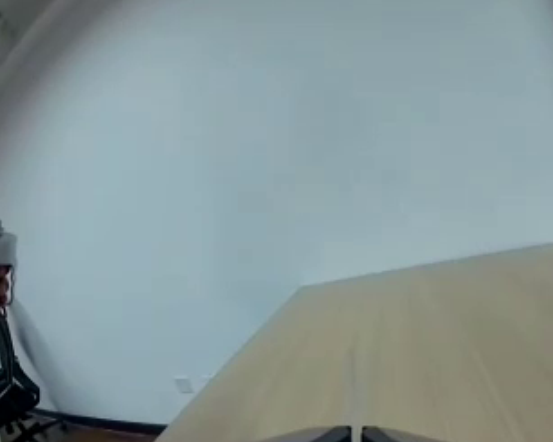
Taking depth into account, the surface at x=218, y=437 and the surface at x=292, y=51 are 108.1 cm apart.
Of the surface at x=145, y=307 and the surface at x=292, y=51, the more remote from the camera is the surface at x=145, y=307.
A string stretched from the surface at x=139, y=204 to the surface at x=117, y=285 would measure 43.6 cm.
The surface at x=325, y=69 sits 90.1 cm from the camera.
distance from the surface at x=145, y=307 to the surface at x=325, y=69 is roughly 124.3 cm
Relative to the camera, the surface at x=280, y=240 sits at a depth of 98.9 cm.
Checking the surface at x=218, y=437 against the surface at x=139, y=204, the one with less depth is the surface at x=218, y=437.
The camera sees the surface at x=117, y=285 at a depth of 131.7 cm.
